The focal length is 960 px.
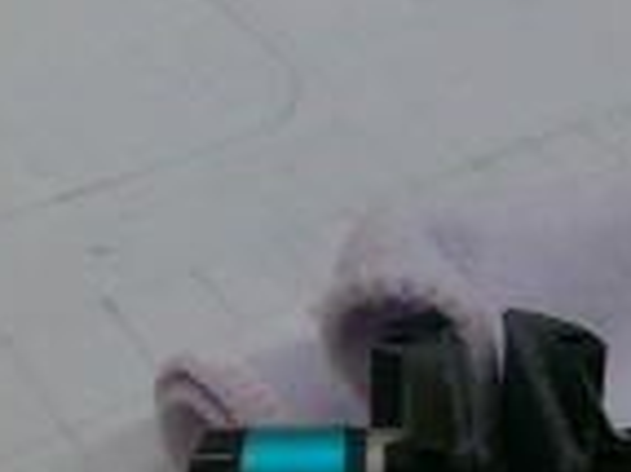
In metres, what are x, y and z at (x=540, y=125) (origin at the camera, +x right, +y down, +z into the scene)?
(0.060, -0.029, 0.254)

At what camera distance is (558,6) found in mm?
310

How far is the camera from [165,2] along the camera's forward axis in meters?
0.278

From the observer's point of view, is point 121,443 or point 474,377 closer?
point 474,377

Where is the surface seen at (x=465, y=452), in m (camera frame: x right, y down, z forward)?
(0.013, 0.018, 0.078)

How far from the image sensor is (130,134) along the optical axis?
0.749 feet

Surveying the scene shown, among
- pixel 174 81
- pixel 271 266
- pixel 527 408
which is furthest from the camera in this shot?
pixel 174 81

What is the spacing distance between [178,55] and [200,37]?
1.1 cm

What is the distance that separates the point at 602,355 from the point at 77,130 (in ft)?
0.524

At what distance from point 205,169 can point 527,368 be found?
141mm

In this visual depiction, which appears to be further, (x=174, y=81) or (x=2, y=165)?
(x=174, y=81)

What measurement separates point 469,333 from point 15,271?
0.377ft

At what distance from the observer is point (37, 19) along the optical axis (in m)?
0.263

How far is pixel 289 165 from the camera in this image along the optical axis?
227 mm

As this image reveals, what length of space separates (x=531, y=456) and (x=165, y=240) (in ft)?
0.421

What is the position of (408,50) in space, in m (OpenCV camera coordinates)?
(0.027, -0.051, 0.275)

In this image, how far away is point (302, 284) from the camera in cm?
19.6

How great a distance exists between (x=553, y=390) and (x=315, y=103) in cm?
16.9

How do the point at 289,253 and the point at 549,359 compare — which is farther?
the point at 289,253

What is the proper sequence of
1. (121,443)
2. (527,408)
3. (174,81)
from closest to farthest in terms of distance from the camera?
(527,408) < (121,443) < (174,81)

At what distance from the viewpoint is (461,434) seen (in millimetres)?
81

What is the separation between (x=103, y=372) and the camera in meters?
0.172

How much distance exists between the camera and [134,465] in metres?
0.158
